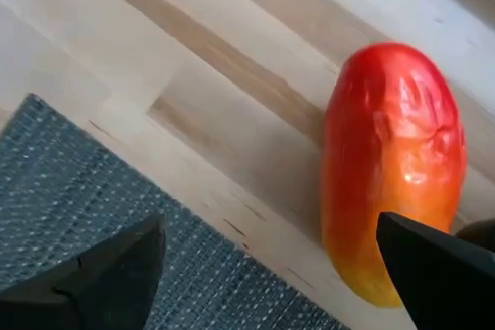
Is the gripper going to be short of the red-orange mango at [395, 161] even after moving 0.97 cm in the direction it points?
Yes.

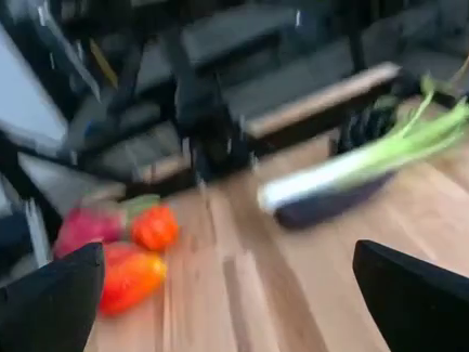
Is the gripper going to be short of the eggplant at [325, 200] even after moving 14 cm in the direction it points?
Yes.

